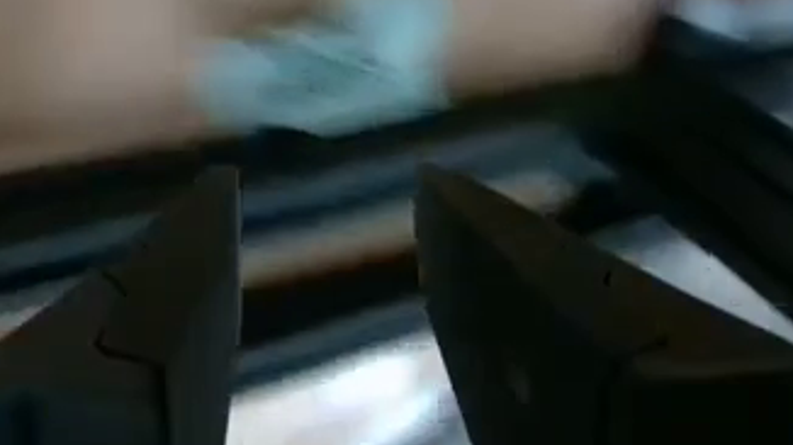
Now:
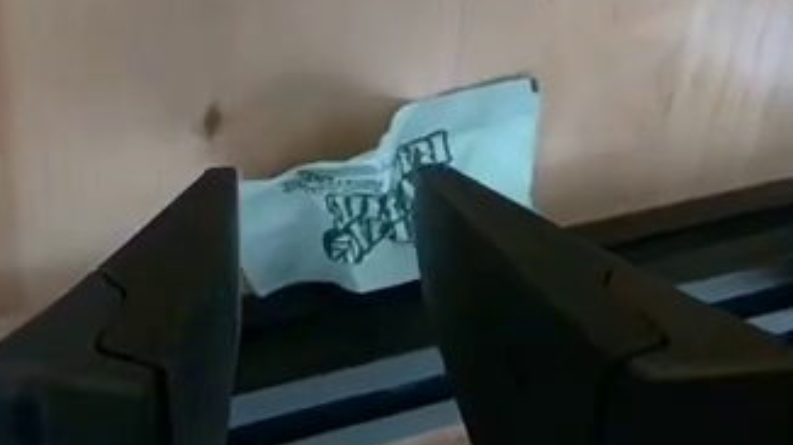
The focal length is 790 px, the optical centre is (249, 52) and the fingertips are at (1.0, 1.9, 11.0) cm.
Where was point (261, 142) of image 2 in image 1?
[227, 7]
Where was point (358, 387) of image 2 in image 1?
[301, 200]
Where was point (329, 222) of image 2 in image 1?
[281, 78]
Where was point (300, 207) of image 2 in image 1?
[260, 64]
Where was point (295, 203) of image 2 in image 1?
[256, 59]
